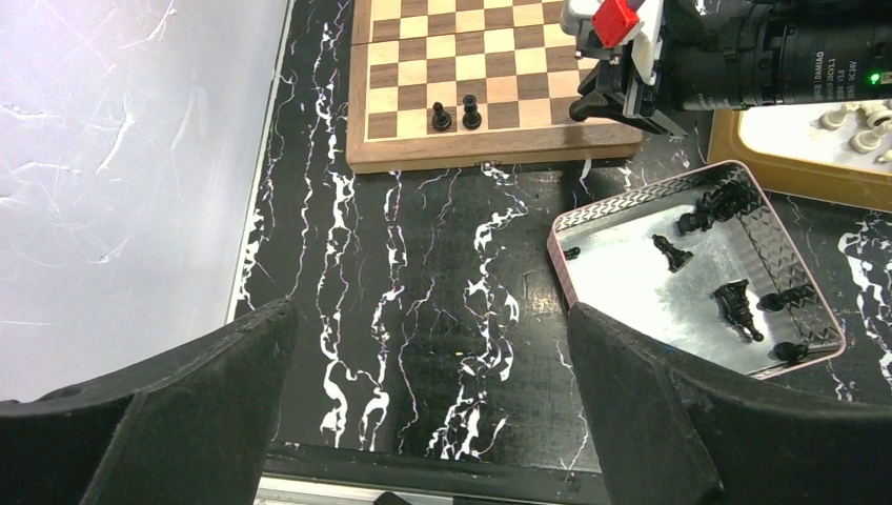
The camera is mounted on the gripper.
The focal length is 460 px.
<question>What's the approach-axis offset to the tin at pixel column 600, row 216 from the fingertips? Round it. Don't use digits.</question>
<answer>Twenty-two centimetres.</answer>
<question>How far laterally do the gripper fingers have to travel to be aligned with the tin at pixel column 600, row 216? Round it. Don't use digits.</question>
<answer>Fifteen centimetres right.</answer>
